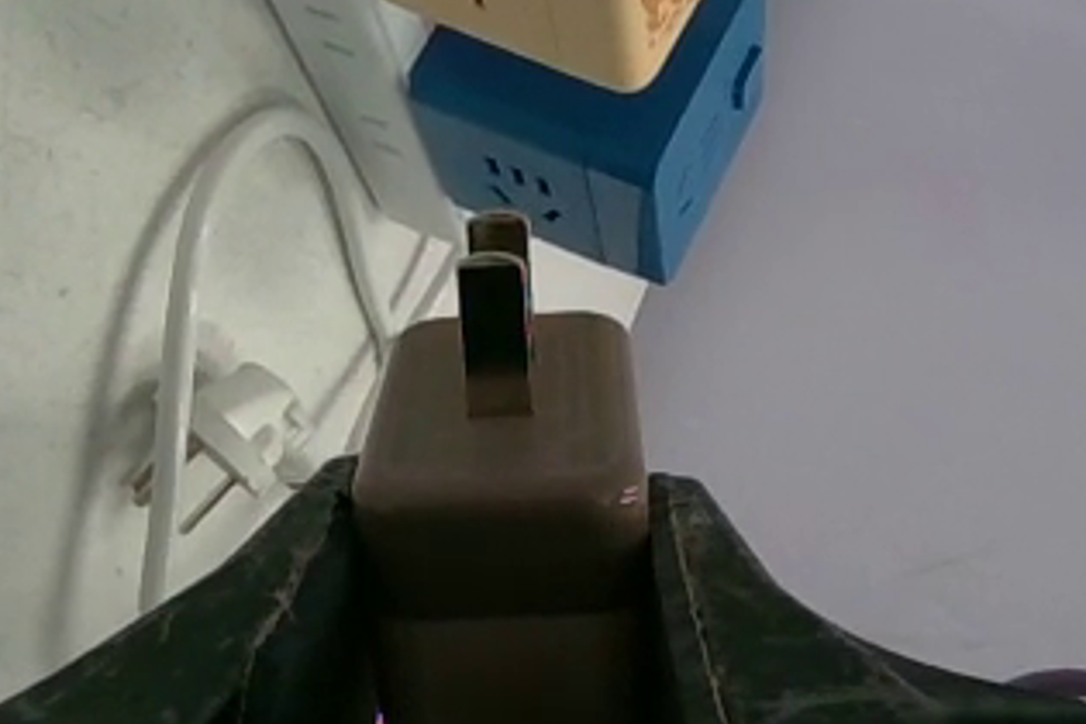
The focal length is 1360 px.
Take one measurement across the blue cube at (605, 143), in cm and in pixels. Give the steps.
Real size ≈ 7.5 cm
Endpoints: (444, 184), (755, 106)
Size in the image = √((755 − 444)² + (184 − 106)²) = 321 px
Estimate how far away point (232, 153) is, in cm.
28.3
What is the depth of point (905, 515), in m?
0.729
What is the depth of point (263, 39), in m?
0.286
